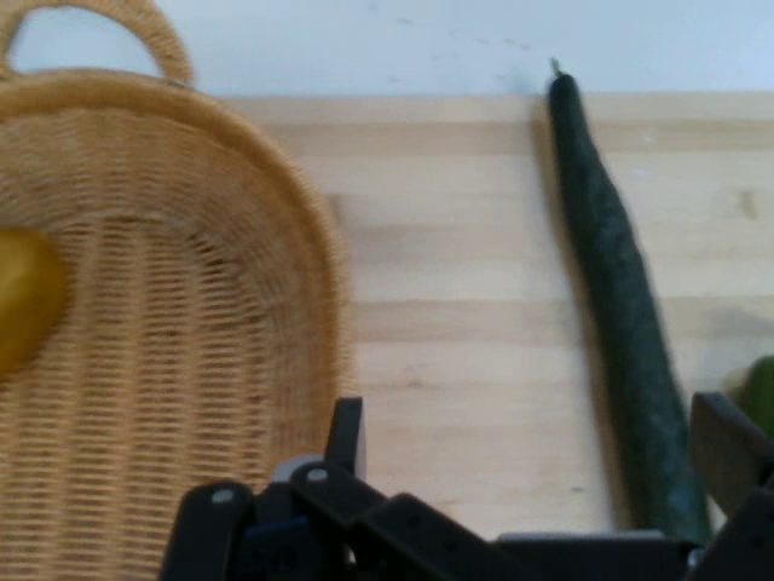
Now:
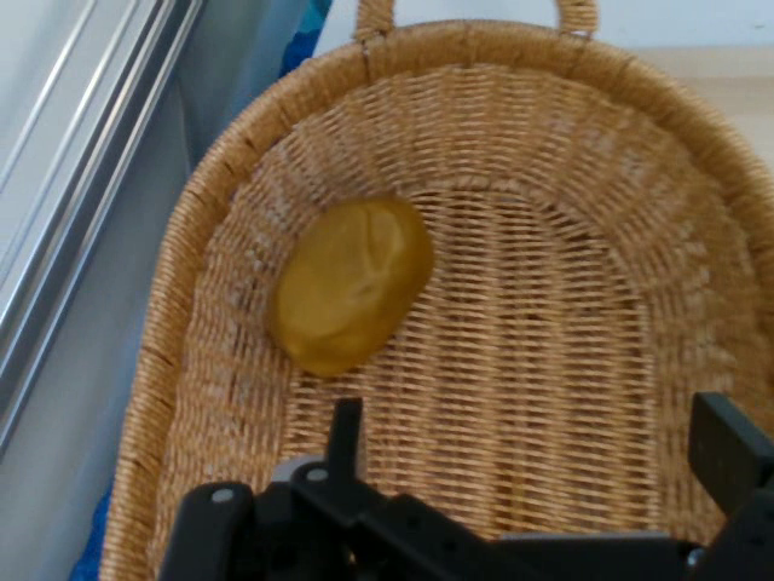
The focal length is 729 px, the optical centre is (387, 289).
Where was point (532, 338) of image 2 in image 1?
[171, 352]
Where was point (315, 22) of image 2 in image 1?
hidden
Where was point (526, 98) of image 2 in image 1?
[159, 139]
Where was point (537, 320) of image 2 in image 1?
[176, 335]
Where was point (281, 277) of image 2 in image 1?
out of view
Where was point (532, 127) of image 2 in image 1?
[170, 165]
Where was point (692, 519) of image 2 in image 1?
hidden
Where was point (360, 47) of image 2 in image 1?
out of view
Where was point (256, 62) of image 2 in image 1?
hidden
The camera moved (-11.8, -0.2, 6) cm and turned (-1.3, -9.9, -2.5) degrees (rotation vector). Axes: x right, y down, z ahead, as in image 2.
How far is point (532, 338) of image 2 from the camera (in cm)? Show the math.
Same point in image 1: (171, 352)
Lens distortion: small
Without the rotation = (171, 352) rotated by (1.3, 9.9, 2.5) degrees = (301, 327)
Parallax in x = 301 − 532 = -231 px
Pixels from centre = 301 − 387 = -86 px
Depth = (focal length × move right − pixels from centre × move ahead) ÷ parallax = (729 × (-11.8) − (-86) × 6) ÷ (-231) = (-8602.2 − (-516)) ÷ (-231) = -8086.2 ÷ (-231) = 35.0 cm
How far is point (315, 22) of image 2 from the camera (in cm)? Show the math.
Same point in image 1: hidden, so can't triangulate
Depth by eye ≈ 74.6 cm
